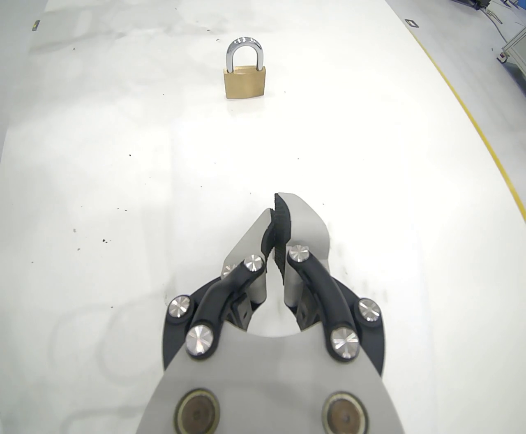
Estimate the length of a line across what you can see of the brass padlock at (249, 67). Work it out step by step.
True size ≈ 4.1 cm
Opposite edges: (226, 67), (264, 67)
Apparent size = 264 - 226 = 38 px
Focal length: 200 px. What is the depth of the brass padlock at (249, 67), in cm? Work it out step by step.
Depth = focal length * true size / apparent size = 200 * 4.1 / 38 = 21.6 cm
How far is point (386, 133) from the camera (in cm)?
24.0
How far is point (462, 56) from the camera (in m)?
1.708
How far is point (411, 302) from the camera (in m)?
0.174
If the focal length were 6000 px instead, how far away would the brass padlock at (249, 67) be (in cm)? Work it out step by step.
Depth = focal length * true size / apparent size = 6000 * 4.1 / 38 = 647.4 cm
